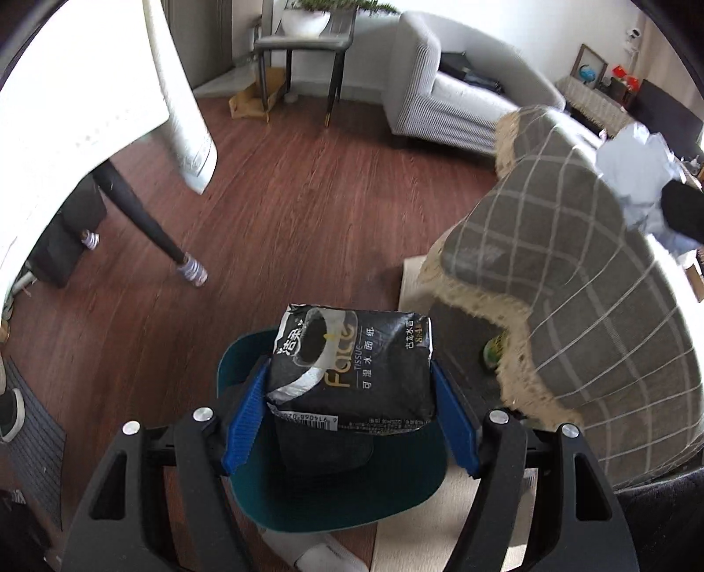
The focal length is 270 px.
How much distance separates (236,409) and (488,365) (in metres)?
0.46

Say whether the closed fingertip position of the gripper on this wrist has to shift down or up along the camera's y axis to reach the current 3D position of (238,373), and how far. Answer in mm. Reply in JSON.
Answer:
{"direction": "down", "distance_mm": 62}

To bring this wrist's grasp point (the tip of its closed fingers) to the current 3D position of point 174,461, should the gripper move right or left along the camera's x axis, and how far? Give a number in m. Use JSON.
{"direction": "left", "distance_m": 0.054}

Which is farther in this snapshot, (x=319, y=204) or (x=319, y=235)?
(x=319, y=204)

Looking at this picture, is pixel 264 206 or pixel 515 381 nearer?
pixel 515 381

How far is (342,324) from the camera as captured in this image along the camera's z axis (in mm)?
121

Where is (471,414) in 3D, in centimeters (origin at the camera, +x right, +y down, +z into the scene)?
(3.9, 3.9, 7.5)

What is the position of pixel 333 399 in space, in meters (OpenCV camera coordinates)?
(-0.006, 0.042, 0.099)

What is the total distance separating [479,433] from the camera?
6.6 cm

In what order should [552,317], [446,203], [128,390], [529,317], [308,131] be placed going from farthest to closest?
[308,131] > [446,203] > [128,390] > [529,317] > [552,317]

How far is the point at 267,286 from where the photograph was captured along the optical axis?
0.63 m

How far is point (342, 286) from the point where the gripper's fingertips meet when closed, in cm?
52.7

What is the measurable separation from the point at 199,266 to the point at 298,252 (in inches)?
10.16

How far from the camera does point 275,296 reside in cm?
61.8

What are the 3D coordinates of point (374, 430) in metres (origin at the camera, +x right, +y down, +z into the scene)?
(0.010, 0.057, 0.101)

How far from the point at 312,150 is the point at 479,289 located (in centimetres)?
93.1

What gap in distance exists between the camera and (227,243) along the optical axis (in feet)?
2.23

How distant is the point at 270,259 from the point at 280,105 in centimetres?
109.2

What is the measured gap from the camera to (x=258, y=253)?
0.67 meters

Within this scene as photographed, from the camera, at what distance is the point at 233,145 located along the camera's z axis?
0.94 m

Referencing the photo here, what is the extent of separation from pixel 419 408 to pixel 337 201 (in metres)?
0.78

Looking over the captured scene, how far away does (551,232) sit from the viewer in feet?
0.55

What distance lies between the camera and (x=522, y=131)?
225 mm

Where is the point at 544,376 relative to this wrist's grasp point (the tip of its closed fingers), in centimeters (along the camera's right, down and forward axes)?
(14.0, 2.6, 2.0)

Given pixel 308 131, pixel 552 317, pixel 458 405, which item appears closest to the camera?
pixel 458 405

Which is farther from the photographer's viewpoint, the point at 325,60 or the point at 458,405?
the point at 325,60

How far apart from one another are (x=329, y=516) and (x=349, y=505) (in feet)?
0.12
